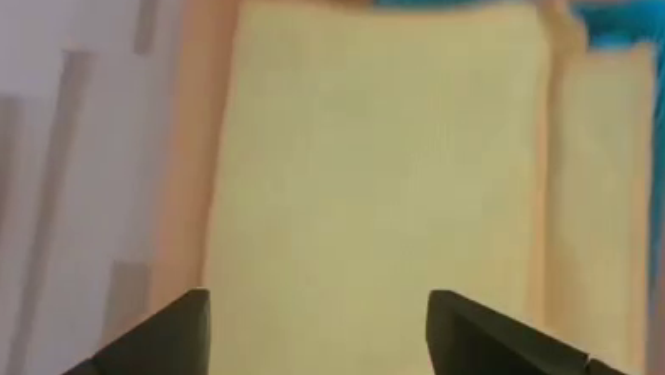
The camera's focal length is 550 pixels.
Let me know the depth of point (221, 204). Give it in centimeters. 21.5 centimeters
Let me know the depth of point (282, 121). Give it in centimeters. 21.5 centimeters
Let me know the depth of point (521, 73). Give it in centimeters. 21.3 centimeters
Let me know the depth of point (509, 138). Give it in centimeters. 21.0 centimeters
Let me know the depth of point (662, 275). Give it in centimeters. 23.6 centimeters
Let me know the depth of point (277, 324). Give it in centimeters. 21.0 centimeters
